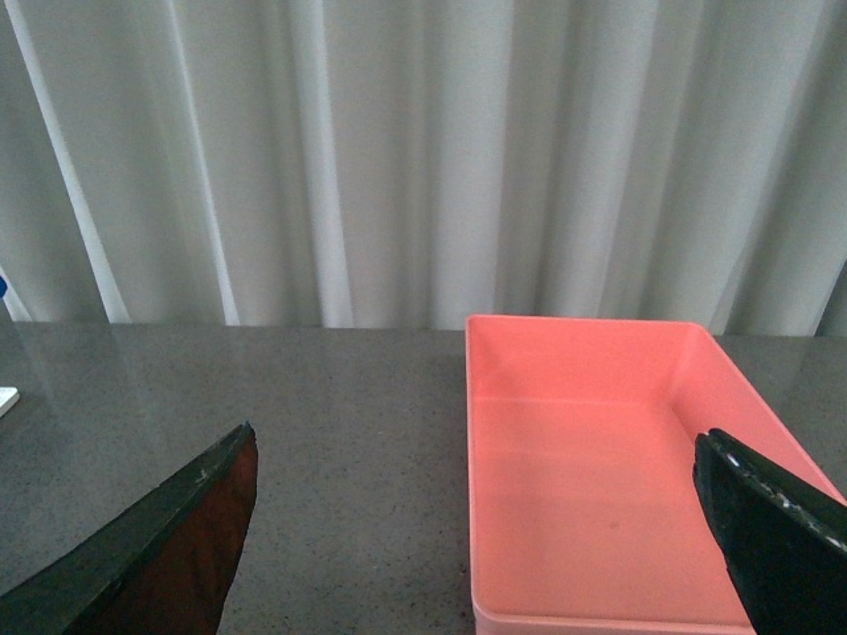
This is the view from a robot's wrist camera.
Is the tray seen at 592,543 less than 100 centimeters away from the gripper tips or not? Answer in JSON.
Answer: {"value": true}
